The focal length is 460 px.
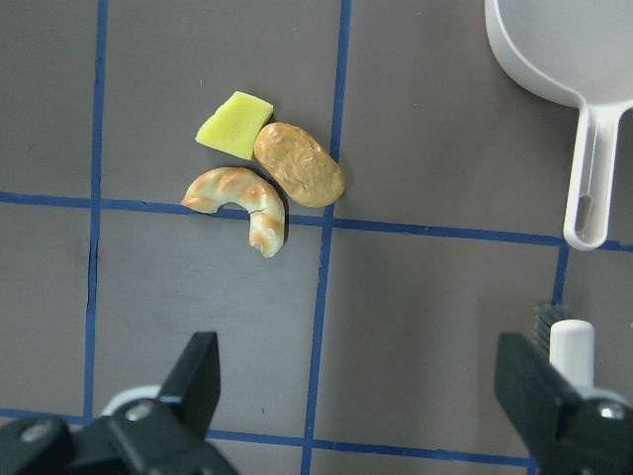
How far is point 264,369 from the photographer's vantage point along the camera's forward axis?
1.529ft

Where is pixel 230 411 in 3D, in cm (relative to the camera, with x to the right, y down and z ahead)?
(-9.2, 17.9, 46.9)

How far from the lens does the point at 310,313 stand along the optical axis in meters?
0.462

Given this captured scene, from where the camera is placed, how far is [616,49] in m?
0.429

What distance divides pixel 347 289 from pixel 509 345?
0.332 meters

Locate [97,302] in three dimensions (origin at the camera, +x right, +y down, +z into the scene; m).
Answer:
(-0.228, 0.067, 0.467)

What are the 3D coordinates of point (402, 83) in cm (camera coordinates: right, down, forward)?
(7.8, -14.6, 43.8)

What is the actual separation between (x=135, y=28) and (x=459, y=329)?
432mm

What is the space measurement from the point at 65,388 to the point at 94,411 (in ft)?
0.124

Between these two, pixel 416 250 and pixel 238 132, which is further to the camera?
pixel 416 250

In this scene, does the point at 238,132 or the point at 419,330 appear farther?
the point at 419,330

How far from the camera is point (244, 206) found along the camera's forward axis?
0.434 meters

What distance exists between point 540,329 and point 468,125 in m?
0.215

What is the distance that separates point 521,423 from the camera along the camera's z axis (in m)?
0.119

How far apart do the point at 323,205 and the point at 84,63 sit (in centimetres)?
27.3

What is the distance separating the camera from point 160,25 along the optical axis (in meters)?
0.437

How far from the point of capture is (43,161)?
0.456 meters

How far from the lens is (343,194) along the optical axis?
451 millimetres

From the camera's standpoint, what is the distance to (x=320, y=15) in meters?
0.431

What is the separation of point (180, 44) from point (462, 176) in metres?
0.303

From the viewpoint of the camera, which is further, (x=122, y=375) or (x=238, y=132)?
(x=122, y=375)
